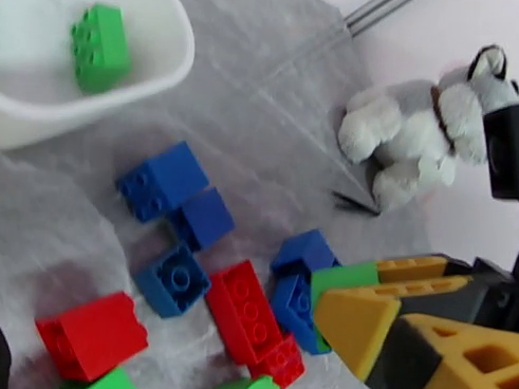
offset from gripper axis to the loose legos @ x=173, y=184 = 0.016 meters left, then 0.060 meters down
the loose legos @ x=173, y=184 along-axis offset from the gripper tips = 0.154 meters
